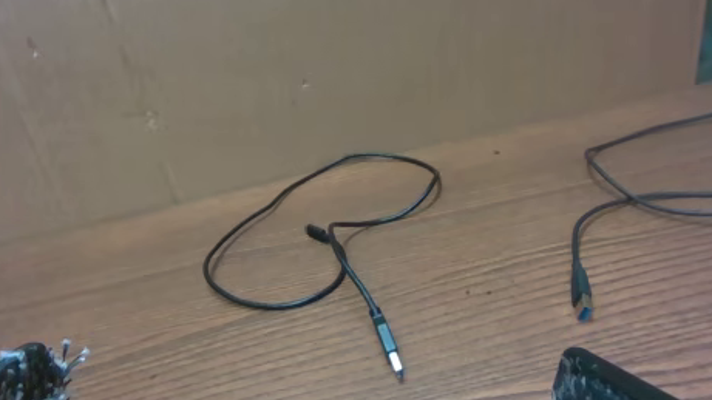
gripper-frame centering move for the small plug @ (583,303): 18.0 centimeters to the right, 13.8 centimeters down
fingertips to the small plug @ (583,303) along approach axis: 20.1 centimeters
